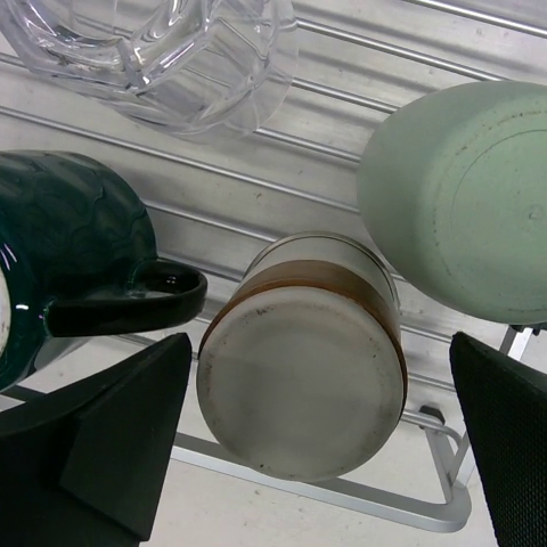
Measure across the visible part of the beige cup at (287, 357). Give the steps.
Real size ~ 6.2 cm
Edges: (198, 357), (403, 357)
Size in pixels = 403 - 198 = 205 px
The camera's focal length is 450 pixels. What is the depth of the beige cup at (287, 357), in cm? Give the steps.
Distance from the camera = focal length * real size / size in pixels = 450 * 6.2 / 205 = 13.6 cm
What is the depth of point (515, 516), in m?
0.098
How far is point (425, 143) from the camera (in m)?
0.105
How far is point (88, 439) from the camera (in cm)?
8.5
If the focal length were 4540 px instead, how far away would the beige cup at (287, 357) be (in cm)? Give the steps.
Distance from the camera = focal length * real size / size in pixels = 4540 * 6.2 / 205 = 137.3 cm
